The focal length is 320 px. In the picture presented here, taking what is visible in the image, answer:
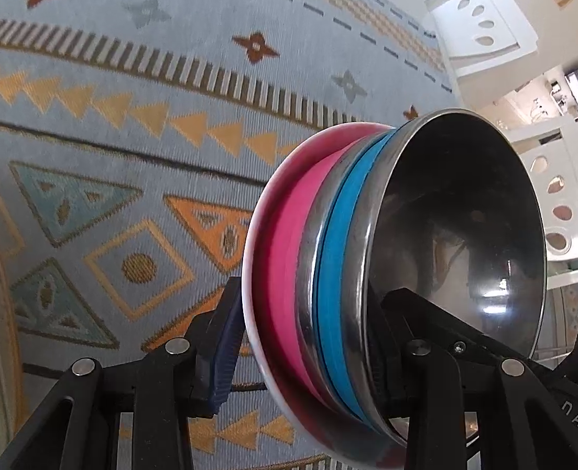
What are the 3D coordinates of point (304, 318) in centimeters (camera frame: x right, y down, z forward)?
(0.4, 2.3, 8.6)

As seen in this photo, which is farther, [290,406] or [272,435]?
[272,435]

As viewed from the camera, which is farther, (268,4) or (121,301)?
(268,4)

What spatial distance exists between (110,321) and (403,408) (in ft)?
0.472

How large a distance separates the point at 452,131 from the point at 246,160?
0.450ft

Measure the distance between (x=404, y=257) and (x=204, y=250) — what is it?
110mm

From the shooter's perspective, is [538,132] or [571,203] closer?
[571,203]

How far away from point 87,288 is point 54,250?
0.027m

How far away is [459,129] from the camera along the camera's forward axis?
0.106 meters

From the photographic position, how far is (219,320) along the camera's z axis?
0.095 m

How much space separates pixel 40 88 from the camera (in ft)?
0.466

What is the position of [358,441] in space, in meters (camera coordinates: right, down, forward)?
(0.023, 0.073, 0.094)

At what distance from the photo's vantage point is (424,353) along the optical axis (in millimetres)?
76

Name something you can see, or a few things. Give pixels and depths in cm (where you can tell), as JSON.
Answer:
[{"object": "pink band", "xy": [287, 252]}, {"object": "patterned tablecloth", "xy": [101, 73], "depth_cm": 16.6}, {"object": "white-rimmed plate", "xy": [251, 273], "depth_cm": 10.3}, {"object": "blue band", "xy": [330, 272]}, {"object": "steel bowl", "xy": [458, 241], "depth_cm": 14.4}]

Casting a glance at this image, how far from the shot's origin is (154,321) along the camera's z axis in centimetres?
15.9

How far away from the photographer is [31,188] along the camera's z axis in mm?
135

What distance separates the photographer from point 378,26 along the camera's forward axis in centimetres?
35.5

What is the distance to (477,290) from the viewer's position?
13.9 centimetres
